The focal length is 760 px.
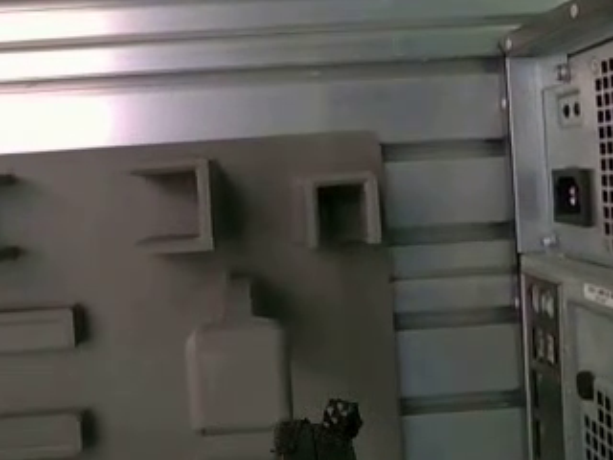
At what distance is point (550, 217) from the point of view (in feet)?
1.148

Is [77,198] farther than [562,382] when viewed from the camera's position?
Yes

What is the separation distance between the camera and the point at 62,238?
0.345 metres

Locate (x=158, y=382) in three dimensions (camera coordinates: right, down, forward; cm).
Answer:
(-6.8, 6.9, 35.3)

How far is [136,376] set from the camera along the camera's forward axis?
352 mm

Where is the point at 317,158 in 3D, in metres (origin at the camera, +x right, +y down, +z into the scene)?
(0.005, -0.034, 0.353)

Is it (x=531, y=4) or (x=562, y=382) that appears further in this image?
(x=531, y=4)

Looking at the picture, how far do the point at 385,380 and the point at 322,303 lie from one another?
0.152ft

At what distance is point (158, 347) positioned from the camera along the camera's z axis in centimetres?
35.2

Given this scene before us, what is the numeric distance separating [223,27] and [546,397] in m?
0.220

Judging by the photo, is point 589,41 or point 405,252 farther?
point 405,252

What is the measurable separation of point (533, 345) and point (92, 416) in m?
0.202

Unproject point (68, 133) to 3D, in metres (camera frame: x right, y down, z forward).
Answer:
(-0.112, -0.045, 0.349)

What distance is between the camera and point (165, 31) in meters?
0.349

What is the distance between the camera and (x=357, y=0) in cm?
35.5

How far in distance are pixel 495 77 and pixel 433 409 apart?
6.29 inches

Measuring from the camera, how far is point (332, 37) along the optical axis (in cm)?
35.5

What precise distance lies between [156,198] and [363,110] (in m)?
0.106

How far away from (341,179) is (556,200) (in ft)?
0.325

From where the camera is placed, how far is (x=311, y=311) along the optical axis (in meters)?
0.357

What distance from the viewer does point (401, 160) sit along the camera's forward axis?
1.190 feet
